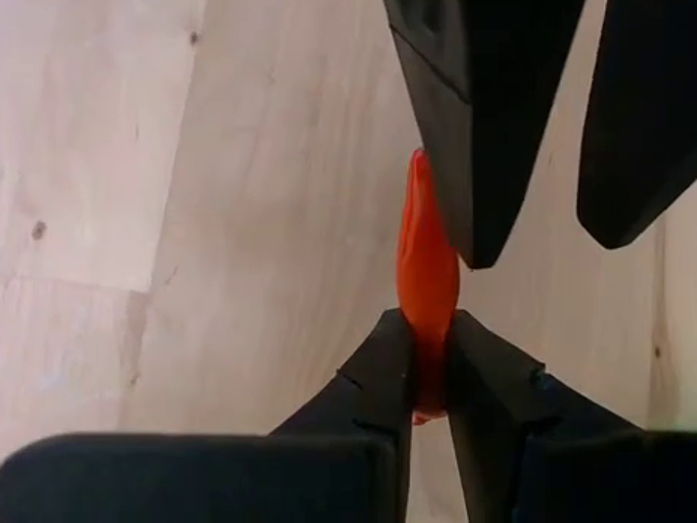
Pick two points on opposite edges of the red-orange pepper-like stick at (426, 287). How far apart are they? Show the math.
Physical size ≈ 1.2 cm
Endpoints: (397, 287), (458, 287)
Size in pixels = 458 - 397 = 61 px
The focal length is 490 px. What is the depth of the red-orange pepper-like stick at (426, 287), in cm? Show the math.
Depth = focal length · physical size / size in pixels = 490 · 1.2 / 61 = 9.6 cm
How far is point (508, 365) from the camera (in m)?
0.078
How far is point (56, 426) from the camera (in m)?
0.150
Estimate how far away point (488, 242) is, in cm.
7.7
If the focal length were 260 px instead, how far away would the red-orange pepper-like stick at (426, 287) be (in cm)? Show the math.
Depth = focal length · physical size / size in pixels = 260 · 1.2 / 61 = 5.1 cm
